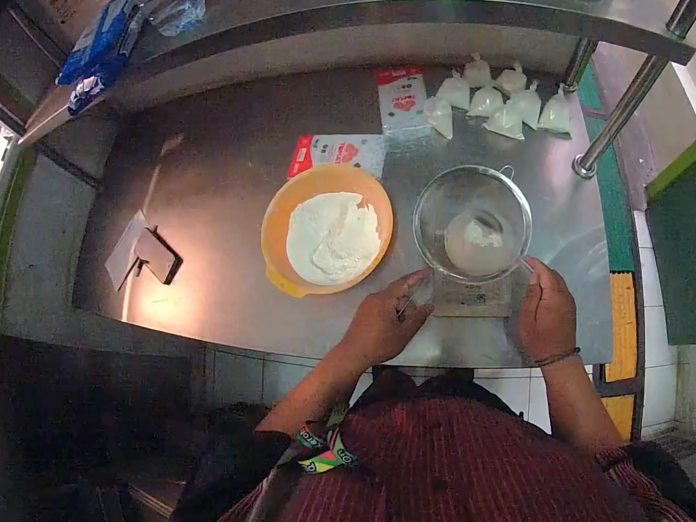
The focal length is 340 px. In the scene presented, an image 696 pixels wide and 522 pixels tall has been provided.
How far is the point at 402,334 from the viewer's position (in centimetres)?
44.8

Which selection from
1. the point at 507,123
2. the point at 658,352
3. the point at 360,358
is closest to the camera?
the point at 360,358

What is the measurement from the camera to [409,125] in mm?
666

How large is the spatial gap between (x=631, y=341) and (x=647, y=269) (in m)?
0.349

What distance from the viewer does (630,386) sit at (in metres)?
1.010

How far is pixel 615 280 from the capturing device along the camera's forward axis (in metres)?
1.120

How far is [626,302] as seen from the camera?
1.079 metres

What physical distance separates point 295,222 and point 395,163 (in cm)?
23.3

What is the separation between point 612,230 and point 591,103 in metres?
0.772

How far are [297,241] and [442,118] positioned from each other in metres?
0.374

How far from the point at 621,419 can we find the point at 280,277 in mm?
1468

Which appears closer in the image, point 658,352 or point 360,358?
point 360,358

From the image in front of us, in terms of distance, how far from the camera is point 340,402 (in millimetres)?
370

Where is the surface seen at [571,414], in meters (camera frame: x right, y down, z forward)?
(0.272, 0.203, 0.332)

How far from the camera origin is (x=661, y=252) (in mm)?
1023

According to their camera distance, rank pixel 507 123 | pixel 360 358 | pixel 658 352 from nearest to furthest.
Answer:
pixel 360 358, pixel 507 123, pixel 658 352

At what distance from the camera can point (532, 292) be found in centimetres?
39.3

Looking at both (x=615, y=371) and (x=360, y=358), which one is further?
(x=615, y=371)

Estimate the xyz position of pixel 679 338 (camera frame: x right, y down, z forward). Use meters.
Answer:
(1.399, 0.364, 0.916)

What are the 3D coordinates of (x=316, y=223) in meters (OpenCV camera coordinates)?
(-0.058, -0.067, 0.622)

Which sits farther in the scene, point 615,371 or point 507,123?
point 615,371

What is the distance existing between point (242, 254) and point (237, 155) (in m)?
0.245

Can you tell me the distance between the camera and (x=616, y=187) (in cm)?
121.3
